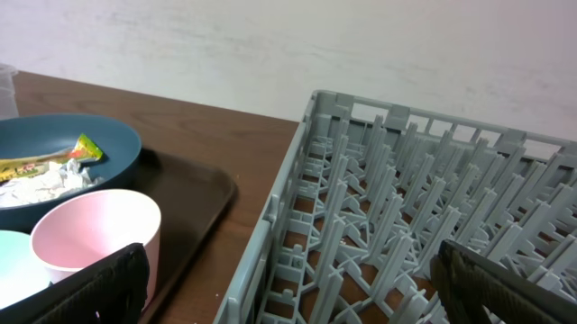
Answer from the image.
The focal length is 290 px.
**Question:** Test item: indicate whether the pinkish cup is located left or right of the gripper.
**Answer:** Left.

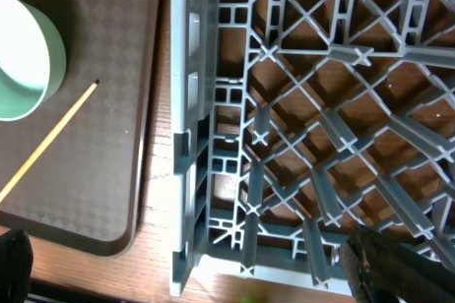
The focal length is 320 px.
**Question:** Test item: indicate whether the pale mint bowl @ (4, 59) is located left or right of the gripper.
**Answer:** Left.

